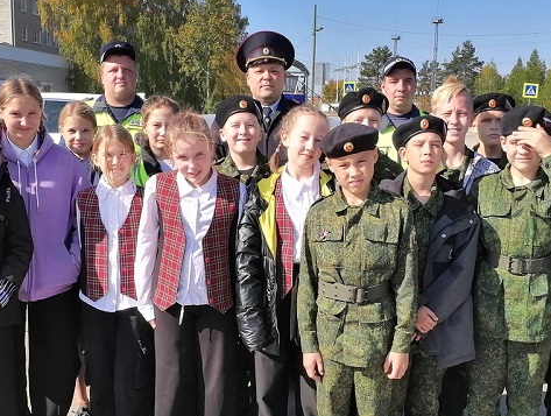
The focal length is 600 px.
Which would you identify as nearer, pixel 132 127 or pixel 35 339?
pixel 35 339

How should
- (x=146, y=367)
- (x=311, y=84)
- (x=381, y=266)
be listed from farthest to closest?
(x=311, y=84)
(x=146, y=367)
(x=381, y=266)

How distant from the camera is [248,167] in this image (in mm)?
3415

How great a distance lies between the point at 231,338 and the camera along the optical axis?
3.08m

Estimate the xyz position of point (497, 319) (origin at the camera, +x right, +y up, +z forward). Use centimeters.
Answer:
(111, -56, 299)

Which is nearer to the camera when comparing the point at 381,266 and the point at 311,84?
the point at 381,266

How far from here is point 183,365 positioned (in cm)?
308

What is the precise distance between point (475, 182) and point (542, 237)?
0.46 meters

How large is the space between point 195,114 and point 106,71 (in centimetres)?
152

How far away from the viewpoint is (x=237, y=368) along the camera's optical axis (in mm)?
3194

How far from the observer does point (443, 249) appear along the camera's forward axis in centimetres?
294

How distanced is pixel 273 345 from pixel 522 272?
1.28 metres

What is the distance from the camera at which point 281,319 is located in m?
3.03

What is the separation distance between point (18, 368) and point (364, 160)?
2.04 metres

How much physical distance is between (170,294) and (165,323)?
172 mm

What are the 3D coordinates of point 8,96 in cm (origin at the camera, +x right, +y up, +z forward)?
(-137, 57, 313)

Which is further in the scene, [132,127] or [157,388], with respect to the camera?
[132,127]

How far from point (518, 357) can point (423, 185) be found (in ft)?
3.29

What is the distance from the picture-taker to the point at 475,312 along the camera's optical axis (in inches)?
120

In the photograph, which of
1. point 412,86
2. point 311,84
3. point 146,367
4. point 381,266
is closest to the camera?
point 381,266

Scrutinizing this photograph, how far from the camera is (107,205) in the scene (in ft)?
10.5

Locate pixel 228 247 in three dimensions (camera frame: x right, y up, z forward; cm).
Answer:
(-24, -20, 308)

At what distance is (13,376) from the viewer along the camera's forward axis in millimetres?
3034
